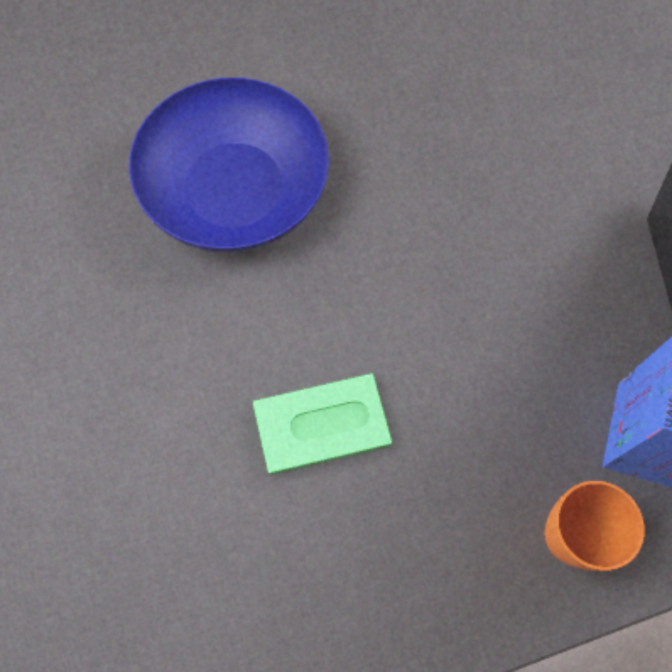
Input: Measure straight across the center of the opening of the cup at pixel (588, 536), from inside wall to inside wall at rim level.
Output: 1.8 in
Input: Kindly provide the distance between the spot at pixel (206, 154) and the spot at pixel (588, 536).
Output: 14.1 in
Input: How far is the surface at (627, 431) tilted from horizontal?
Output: 90 degrees
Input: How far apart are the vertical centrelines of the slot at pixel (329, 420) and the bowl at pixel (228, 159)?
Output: 7.3 in
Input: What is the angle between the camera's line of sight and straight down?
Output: 21 degrees
